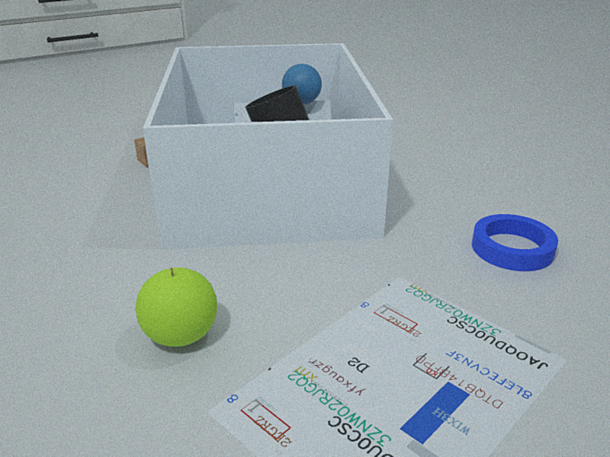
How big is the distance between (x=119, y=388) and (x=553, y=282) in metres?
0.512

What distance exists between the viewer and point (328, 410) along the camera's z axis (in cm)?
53.4

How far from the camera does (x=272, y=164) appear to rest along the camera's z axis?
2.373ft

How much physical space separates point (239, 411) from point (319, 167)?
1.067 feet

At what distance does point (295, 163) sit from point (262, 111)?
150 mm

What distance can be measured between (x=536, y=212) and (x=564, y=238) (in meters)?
0.074

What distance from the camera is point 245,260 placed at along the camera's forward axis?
29.40 inches

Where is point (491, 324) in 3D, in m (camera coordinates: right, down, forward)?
(0.205, 0.106, 0.637)

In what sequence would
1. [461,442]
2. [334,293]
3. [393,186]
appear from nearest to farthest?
[461,442] → [334,293] → [393,186]

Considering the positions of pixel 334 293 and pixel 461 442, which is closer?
pixel 461 442

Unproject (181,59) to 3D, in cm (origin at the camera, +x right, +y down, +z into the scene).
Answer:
(-21.9, -30.0, 103.2)

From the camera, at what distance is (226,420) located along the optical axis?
523mm

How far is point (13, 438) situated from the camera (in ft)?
1.665

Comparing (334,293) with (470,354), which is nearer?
(470,354)

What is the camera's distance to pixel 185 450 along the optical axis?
49.6 centimetres

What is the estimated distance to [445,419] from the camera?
1.721 ft

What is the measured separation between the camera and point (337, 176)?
0.740m

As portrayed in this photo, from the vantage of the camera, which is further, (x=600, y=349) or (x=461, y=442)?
(x=600, y=349)

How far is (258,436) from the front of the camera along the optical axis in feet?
1.669

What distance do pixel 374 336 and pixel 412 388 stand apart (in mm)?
80

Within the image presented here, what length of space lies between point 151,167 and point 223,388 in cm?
29.7

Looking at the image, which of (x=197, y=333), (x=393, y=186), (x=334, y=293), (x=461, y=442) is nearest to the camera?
(x=461, y=442)

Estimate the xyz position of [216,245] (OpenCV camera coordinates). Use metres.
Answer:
(-0.118, 0.023, 0.775)
